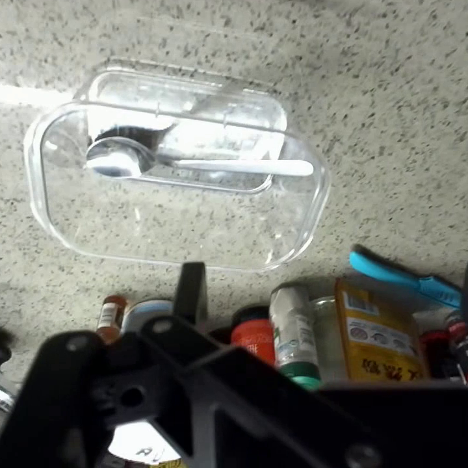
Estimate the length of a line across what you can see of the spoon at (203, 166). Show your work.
True size ≈ 16.9 cm
Endpoints: (86, 153), (289, 176)
Apparent size = √((289 − 86)² + (176 − 153)²) = 204 px
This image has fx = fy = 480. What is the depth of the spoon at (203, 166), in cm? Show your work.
Distance from the camera = focal length × true size ÷ apparent size = 480 × 16.9 ÷ 204 = 39.8 cm
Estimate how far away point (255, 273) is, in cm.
50.1
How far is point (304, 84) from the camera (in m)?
0.359
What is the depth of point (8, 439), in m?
0.082
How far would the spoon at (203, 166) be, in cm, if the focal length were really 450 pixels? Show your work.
Distance from the camera = focal length × true size ÷ apparent size = 450 × 16.9 ÷ 204 = 37.3 cm
